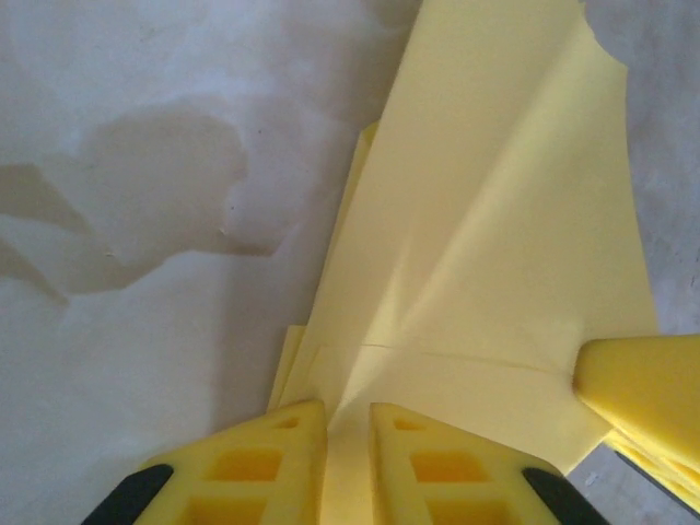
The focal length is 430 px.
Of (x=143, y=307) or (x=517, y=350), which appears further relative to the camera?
(x=517, y=350)

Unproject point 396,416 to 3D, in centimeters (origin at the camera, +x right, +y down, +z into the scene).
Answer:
(1.0, 2.9, 8.2)

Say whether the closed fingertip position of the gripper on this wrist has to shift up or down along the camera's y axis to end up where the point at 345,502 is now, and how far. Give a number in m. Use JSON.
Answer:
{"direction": "down", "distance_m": 0.023}

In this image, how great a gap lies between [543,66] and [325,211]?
0.318 feet

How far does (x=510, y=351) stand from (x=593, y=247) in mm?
66

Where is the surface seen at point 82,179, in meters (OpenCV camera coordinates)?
(-0.039, -0.013, 0.064)

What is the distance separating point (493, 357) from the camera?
134 millimetres

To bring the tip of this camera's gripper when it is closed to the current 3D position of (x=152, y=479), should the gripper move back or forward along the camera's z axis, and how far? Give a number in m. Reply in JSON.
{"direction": "back", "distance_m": 0.034}

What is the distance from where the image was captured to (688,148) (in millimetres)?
197

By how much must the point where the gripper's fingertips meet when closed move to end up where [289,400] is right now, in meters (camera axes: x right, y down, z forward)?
(-0.012, -0.006, -0.003)

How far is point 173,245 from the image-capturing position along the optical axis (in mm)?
72

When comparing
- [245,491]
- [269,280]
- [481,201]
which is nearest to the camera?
[245,491]

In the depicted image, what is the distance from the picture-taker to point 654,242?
0.189 meters

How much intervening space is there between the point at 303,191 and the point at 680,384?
0.090 metres

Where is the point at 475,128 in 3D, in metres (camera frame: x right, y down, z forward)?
(0.038, -0.039, 0.123)

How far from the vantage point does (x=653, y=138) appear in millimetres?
173

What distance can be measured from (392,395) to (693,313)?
0.220m

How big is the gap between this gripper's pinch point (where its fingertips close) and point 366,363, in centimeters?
1.6

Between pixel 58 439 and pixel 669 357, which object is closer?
pixel 58 439

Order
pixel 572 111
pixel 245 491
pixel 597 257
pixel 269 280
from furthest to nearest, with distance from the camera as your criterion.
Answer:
pixel 597 257, pixel 572 111, pixel 269 280, pixel 245 491

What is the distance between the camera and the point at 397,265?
0.109 m

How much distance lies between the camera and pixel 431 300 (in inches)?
4.56

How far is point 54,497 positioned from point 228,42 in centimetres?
7.9

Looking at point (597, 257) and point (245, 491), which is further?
point (597, 257)

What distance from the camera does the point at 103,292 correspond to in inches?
2.65

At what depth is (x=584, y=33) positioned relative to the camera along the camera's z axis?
13.7 centimetres

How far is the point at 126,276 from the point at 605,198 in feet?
0.581
